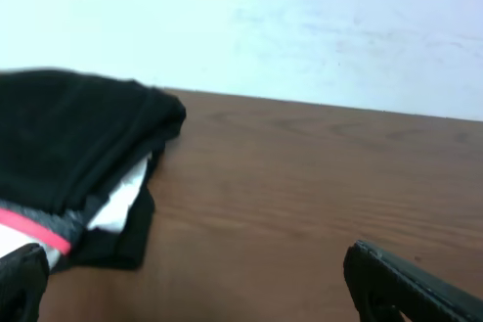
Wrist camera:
Prompt: How far is the dark cloth near (29,139) from my fingertips (centimetres)? No need to be exact.
Response: 21 cm.

